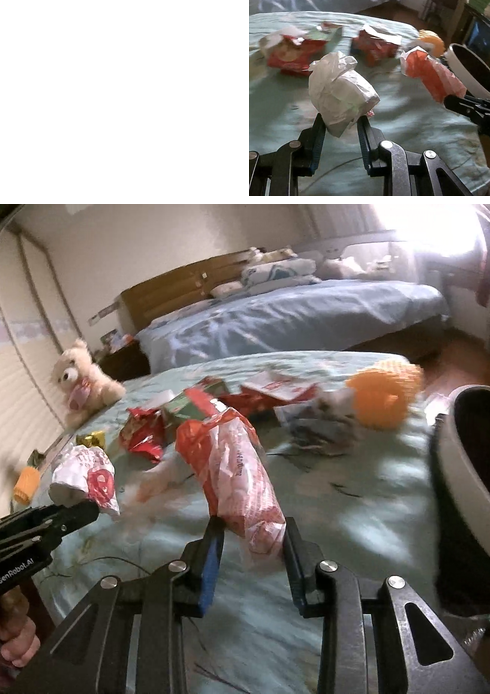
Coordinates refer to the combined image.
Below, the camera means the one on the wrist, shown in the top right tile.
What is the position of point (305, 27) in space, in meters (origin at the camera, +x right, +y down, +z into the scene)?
(-0.148, -0.168, 0.298)

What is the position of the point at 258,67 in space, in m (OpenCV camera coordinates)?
(-0.182, -0.046, 0.189)

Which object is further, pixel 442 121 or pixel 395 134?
pixel 442 121

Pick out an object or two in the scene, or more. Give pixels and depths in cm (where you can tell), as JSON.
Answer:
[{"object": "crumpled white paper wrapper", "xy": [339, 87], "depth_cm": 9.8}, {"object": "bin", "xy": [474, 70]}, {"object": "red box", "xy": [375, 46], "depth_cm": 22.3}]

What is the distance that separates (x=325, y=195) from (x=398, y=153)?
0.312ft

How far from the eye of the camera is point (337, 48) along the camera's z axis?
0.268 m

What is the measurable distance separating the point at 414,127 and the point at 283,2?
54.4 cm

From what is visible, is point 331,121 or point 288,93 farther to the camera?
point 288,93

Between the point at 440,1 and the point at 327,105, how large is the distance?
7.724 feet

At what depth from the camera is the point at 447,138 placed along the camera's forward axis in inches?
7.77

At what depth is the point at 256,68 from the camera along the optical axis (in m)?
0.187

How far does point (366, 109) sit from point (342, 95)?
19 mm

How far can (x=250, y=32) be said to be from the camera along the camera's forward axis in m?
0.243

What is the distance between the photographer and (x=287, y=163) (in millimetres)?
59

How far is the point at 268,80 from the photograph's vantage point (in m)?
0.181

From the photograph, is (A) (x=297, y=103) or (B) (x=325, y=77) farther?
(A) (x=297, y=103)

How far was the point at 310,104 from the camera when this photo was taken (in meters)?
0.179

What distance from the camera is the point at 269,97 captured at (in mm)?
166
